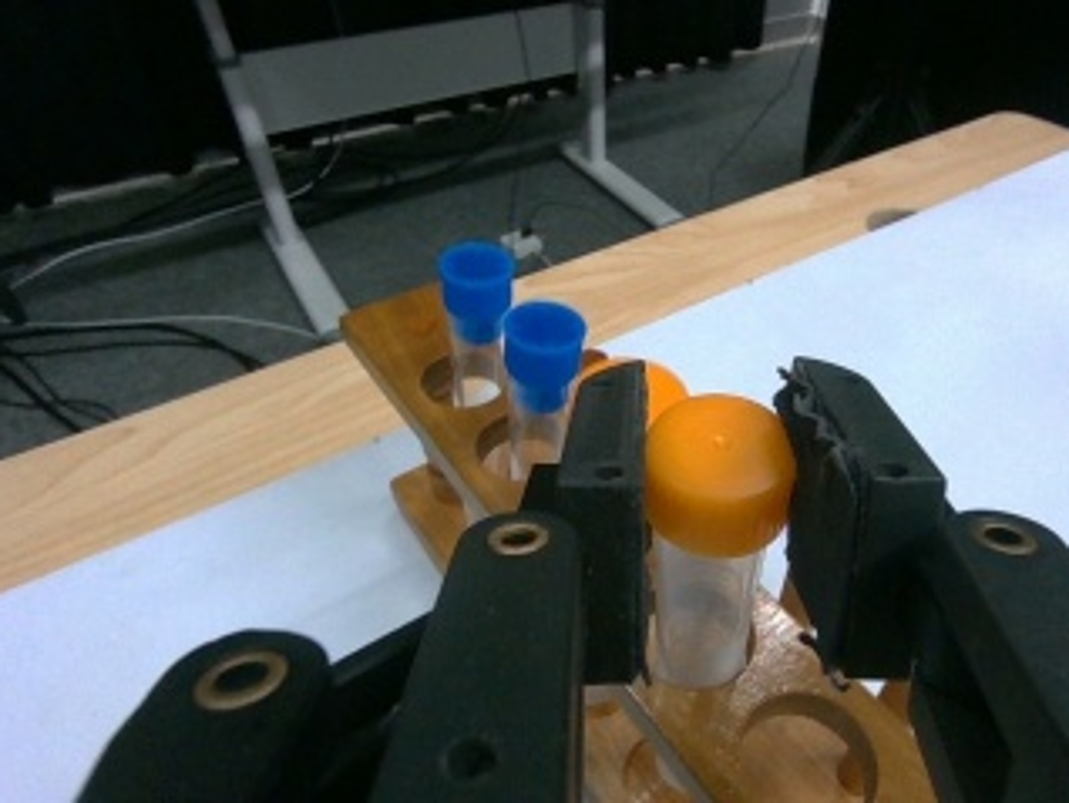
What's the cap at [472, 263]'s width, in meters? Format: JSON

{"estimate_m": 0.014}

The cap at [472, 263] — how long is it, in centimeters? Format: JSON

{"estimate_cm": 2.2}

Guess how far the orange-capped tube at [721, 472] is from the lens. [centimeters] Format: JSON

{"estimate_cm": 8.3}

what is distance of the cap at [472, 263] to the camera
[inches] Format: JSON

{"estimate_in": 6.4}

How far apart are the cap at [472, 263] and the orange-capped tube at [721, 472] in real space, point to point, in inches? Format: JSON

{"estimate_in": 3.9}

